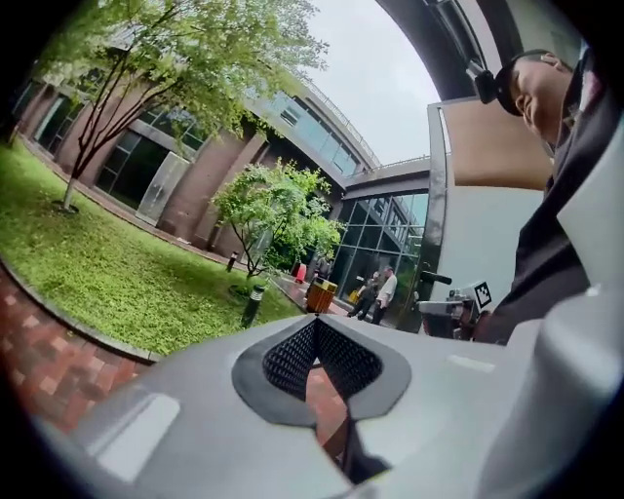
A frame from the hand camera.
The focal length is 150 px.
> Between the spot at column 226, row 271 and the handle at column 435, row 279, which is at greater depth?
the spot at column 226, row 271
> Compare the spot at column 434, row 250 with the spot at column 334, row 199: which one is closer to the camera?
the spot at column 434, row 250
> Which is closest to the camera between the spot at column 282, row 302 and the spot at column 420, row 321?
the spot at column 420, row 321
> I'm checking: the spot at column 321, row 286 further than 5.6 m from the camera? Reply YES or NO.
NO
> How far away from the viewer does the spot at column 253, row 199 sit?
2.29 m
> Distance from the handle at column 435, row 279 to the spot at column 253, row 199?
2.52 m
